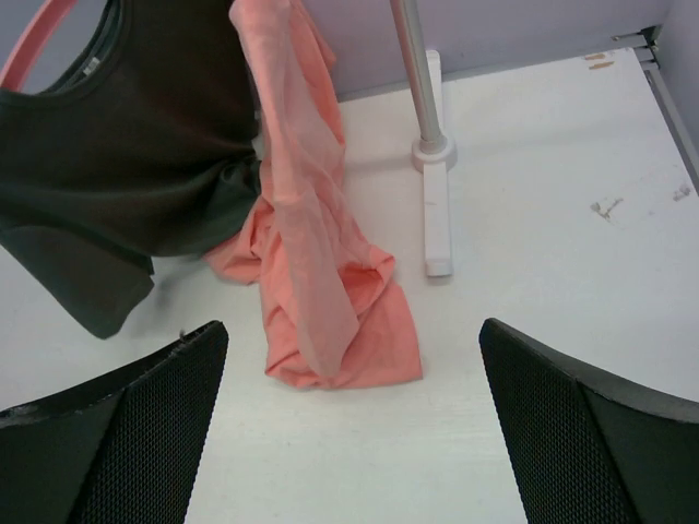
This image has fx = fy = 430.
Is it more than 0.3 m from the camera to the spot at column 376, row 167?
yes
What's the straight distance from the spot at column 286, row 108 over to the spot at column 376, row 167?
0.290 m
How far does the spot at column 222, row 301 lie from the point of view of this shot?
0.560 m
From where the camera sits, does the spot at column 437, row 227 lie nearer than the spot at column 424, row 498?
no
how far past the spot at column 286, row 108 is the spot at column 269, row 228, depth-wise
0.219 m
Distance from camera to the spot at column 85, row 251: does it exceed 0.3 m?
yes
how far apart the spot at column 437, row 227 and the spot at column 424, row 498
0.288 m
